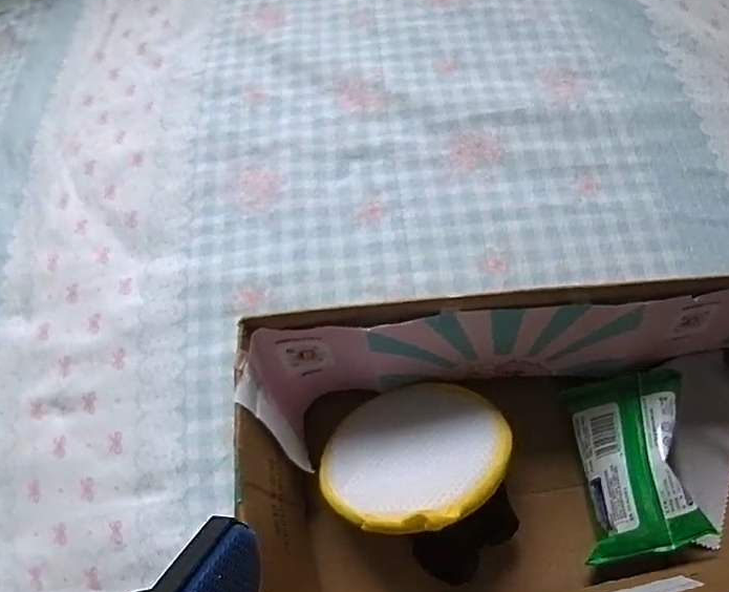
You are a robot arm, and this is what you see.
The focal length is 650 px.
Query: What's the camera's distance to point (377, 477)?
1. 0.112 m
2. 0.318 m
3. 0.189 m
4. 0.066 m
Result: 2. 0.318 m
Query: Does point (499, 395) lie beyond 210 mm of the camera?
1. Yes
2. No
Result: 1. Yes
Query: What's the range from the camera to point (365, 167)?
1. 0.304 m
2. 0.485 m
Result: 2. 0.485 m
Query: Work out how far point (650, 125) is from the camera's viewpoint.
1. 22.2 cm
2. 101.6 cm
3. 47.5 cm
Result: 3. 47.5 cm
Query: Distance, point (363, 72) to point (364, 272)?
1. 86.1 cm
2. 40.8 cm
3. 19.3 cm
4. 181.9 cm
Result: 3. 19.3 cm
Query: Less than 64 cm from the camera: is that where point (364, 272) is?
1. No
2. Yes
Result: 2. Yes
